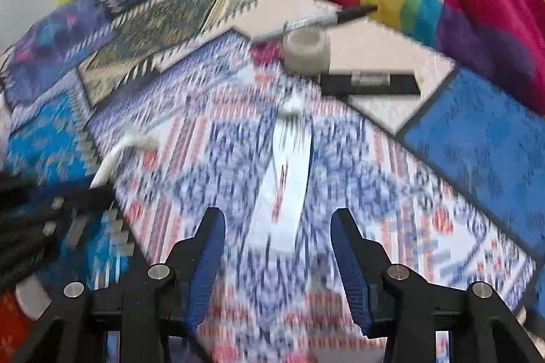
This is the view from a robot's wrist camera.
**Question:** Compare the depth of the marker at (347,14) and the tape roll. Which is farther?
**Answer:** The marker, by depth.

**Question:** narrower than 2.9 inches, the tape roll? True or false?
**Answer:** true

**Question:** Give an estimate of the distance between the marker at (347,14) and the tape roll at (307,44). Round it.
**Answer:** About 3 inches apart.

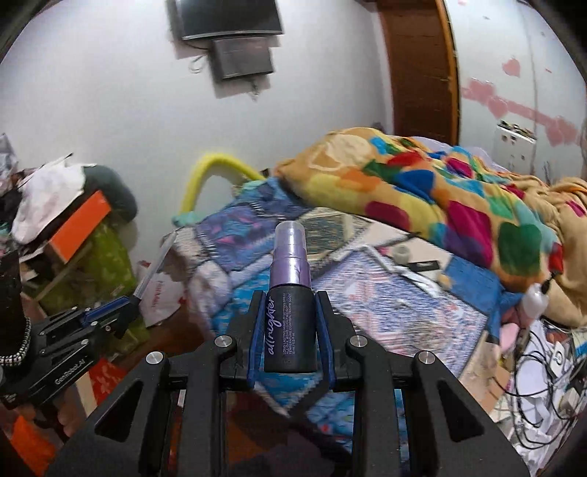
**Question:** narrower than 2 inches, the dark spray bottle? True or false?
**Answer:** true

